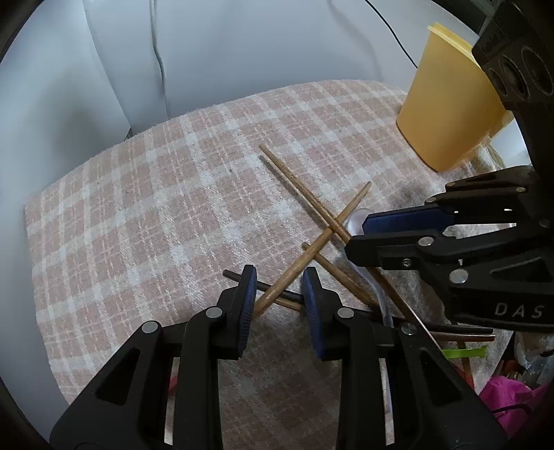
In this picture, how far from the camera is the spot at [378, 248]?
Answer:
0.105 m
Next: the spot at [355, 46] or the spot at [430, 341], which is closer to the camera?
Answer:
The spot at [430, 341]
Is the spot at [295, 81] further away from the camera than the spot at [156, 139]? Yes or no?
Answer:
Yes
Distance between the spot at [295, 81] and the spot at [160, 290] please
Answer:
0.346 m
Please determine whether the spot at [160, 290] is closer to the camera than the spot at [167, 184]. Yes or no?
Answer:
Yes
